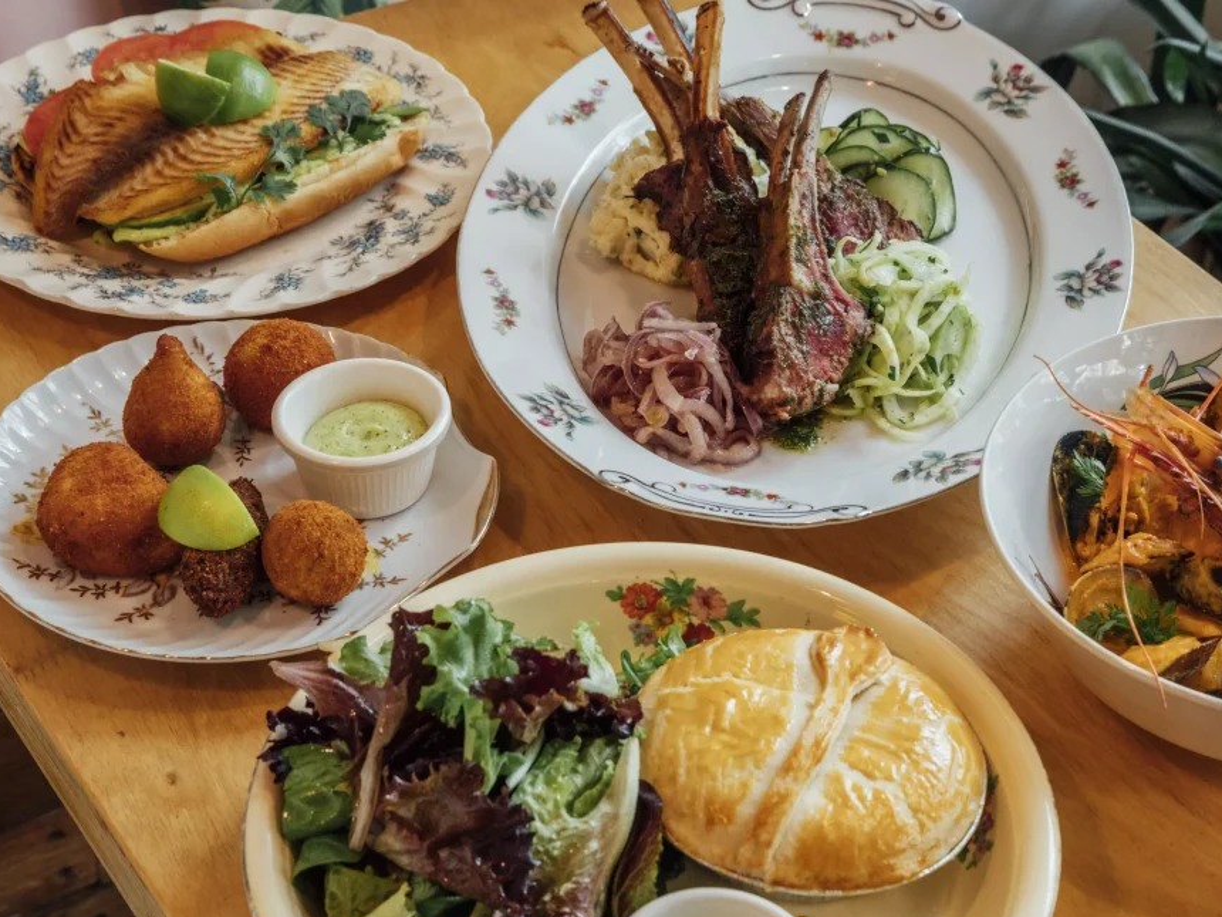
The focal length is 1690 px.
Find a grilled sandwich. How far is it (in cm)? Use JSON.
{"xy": [215, 164], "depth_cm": 82.5}
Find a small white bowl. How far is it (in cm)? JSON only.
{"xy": [367, 471], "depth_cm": 67.7}
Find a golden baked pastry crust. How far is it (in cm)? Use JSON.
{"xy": [810, 761], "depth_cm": 55.2}
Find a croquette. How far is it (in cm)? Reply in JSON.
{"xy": [105, 512], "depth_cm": 65.1}
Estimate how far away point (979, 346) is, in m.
0.796
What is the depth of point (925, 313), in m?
0.792
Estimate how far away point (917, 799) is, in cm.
55.3
